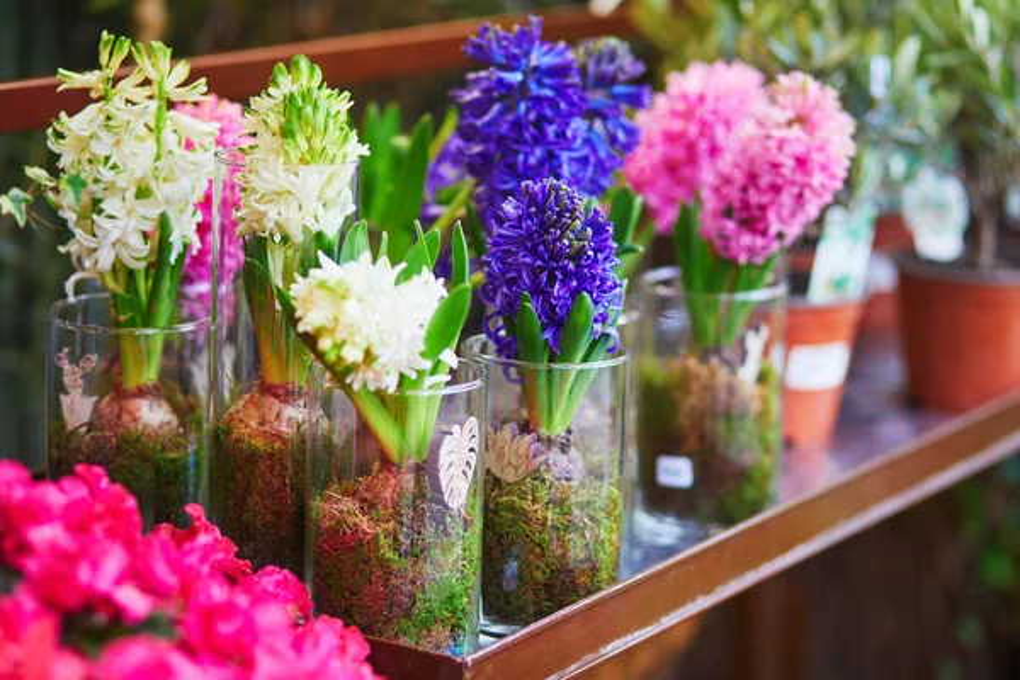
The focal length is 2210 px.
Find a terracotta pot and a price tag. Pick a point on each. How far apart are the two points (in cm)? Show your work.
Terracotta pot: pixel (816, 368), depth ≈ 172.6 cm
Price tag: pixel (937, 215), depth ≈ 186.8 cm
Difference in the image plane ≈ 17.6 cm
Depth difference = 186.8 − 172.6 = 14.2 cm
Distance = √(difference in the image plane² + depth difference²) = √(17.6² + 14.2²) = 22.6 cm
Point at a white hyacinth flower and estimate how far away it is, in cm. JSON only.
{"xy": [128, 162], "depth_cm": 126.0}
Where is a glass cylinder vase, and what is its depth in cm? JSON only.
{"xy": [266, 361], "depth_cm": 126.9}
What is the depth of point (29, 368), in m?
2.32
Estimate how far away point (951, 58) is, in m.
1.76
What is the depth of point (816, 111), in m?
1.45
